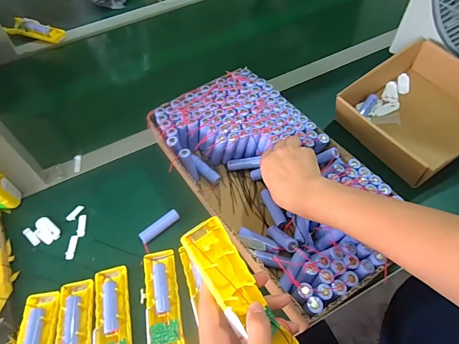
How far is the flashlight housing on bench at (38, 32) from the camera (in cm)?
86.1
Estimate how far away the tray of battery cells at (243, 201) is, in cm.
52.6
